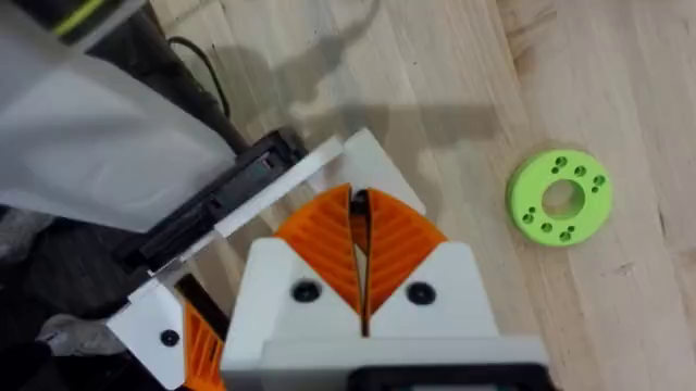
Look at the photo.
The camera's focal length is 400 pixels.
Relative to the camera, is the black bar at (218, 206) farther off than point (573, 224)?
No
